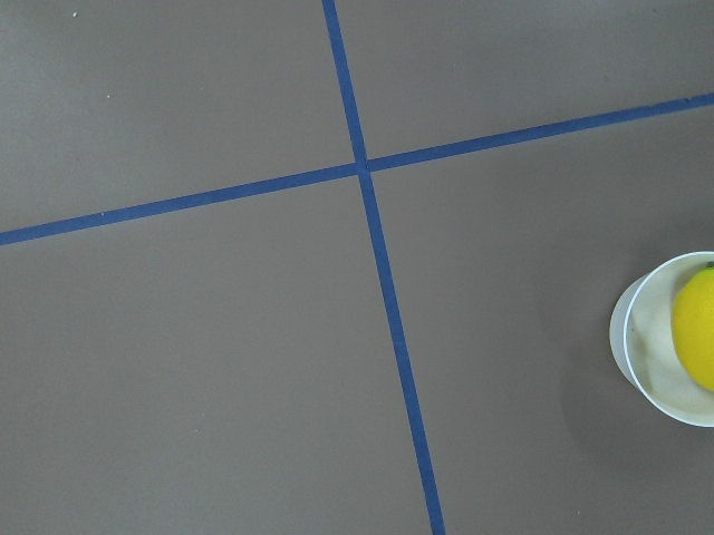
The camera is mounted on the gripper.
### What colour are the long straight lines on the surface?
Dark blue

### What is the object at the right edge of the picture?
It is a white, round, bowl-like container with a rounded yellow object inside.

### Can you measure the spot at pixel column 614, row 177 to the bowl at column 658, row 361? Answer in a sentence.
From the spot at pixel column 614, row 177 to the bowl at column 658, row 361 it is 0.144 m.

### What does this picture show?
A grey surface seen from above, marked with two crossing blue lines, with a white round container holding a yellow object partly in view on the right.

